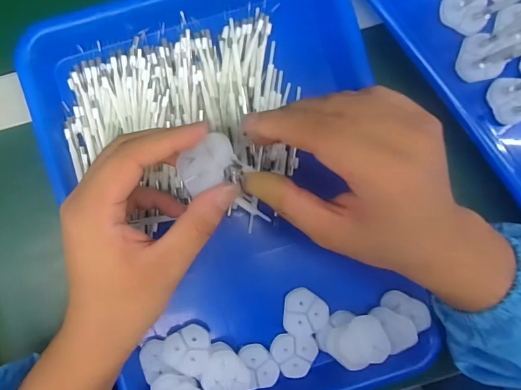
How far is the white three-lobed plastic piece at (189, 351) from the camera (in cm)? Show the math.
Edges: (196, 323), (196, 378)
Real span ≈ 4.3 cm
Span in the image = 378 - 323 = 55 px
Focal length ≈ 410 px
Distance = focal length * real span / span in the image = 410 * 4.3 / 55 = 32.1 cm
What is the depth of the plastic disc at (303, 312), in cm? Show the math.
Edges: (304, 287), (304, 336)
Real span ≈ 3.8 cm
Span in the image = 336 - 287 = 49 px
Distance = focal length * real span / span in the image = 410 * 3.8 / 49 = 31.8 cm
